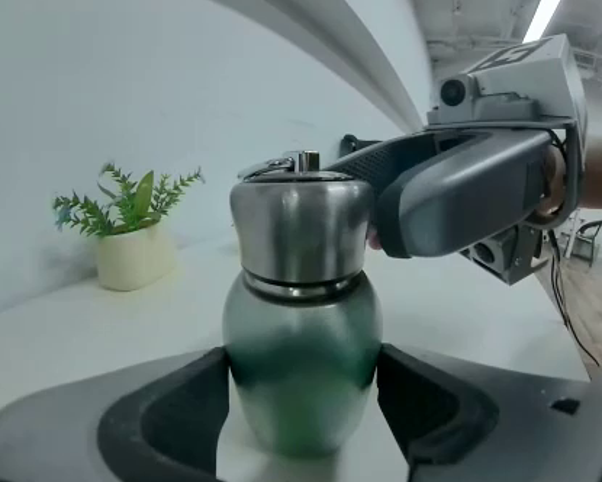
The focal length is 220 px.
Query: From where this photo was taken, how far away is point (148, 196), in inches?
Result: around 11.6 inches
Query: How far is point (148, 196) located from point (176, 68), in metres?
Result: around 0.274 metres
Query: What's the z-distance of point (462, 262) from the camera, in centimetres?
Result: around 33.2 centimetres
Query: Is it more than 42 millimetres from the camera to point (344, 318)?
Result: yep
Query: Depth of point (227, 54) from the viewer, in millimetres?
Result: around 406 millimetres
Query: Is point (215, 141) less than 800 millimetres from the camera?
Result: yep
